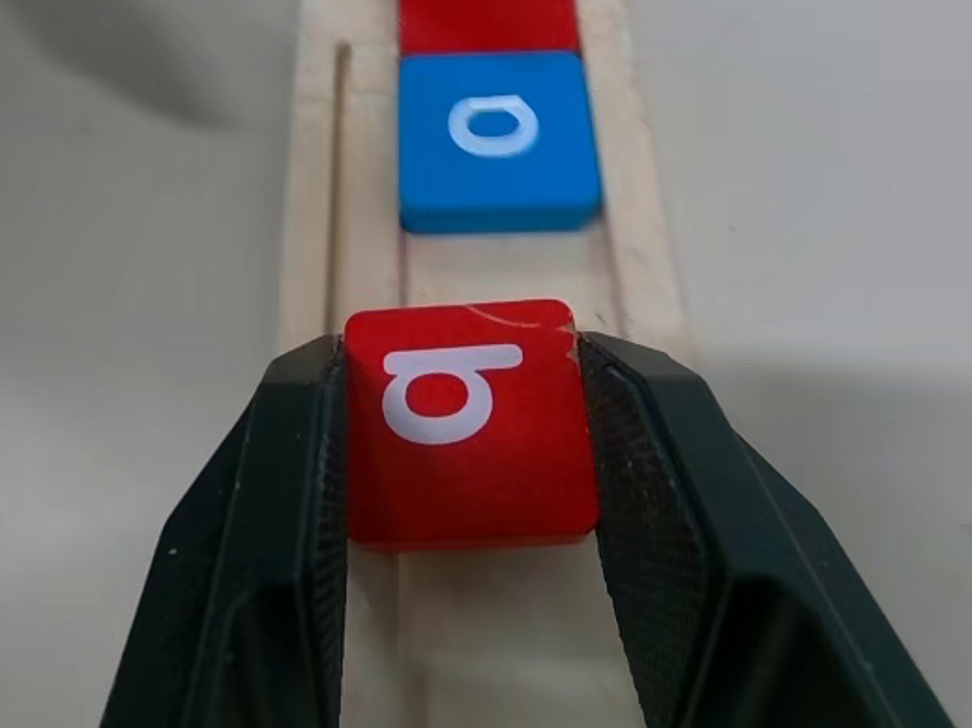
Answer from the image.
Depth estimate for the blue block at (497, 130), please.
11.7 centimeters.
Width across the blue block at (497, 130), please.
3.0 centimeters.
